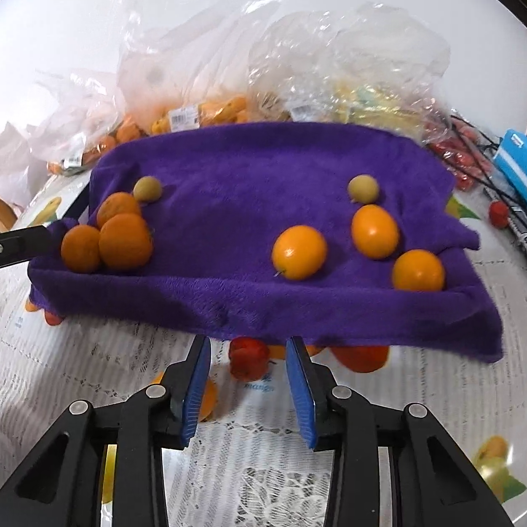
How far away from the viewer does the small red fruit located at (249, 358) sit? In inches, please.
4.9 inches
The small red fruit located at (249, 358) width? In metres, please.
0.020 metres
